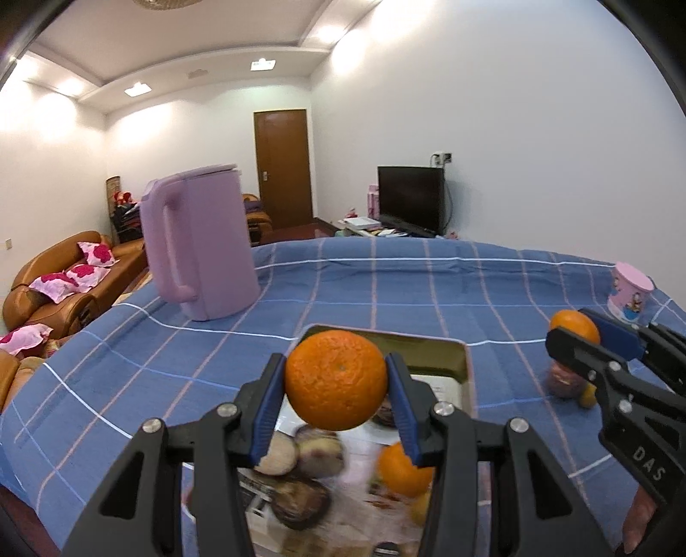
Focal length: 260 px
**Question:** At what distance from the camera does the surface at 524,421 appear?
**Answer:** 0.2 ft

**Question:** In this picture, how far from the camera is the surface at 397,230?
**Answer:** 6.4 ft

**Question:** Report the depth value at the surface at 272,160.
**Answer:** 12.4 ft

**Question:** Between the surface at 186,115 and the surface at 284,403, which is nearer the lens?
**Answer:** The surface at 284,403

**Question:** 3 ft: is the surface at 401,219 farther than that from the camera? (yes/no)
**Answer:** Yes

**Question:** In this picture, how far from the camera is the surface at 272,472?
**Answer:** 0.4 ft

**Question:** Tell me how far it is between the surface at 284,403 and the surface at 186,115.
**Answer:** 15.1 ft

